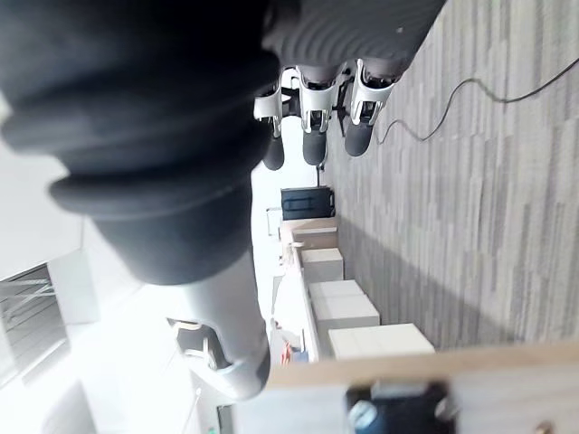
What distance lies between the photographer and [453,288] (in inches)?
50.77

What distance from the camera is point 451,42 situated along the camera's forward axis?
115.0 cm

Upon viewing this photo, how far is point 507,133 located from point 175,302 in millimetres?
1203

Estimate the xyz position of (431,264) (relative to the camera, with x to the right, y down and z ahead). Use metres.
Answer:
(0.804, 0.200, 1.472)

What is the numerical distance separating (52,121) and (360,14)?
0.227 ft

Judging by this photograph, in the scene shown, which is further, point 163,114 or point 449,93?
point 449,93

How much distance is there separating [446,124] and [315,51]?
56.71 inches

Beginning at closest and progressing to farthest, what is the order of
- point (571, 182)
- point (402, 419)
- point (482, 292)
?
1. point (402, 419)
2. point (571, 182)
3. point (482, 292)

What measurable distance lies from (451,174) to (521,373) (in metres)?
1.31

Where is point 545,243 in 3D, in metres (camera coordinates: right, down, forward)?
(0.792, 0.050, 0.815)

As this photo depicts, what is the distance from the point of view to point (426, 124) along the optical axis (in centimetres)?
140.2

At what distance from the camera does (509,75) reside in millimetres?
887

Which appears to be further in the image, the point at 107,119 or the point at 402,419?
the point at 402,419

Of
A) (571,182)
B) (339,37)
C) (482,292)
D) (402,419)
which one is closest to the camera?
(339,37)

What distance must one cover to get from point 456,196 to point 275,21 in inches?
54.46

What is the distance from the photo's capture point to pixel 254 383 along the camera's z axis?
0.10 meters

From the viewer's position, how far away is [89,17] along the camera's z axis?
4.0cm

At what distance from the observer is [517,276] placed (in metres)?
0.93

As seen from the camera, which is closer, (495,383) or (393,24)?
(393,24)

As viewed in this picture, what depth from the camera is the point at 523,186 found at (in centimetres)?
87.3

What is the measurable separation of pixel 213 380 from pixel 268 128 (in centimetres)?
8.8

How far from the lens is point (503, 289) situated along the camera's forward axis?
98.9cm

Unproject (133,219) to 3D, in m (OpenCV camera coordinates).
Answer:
(-0.032, -0.002, 0.060)
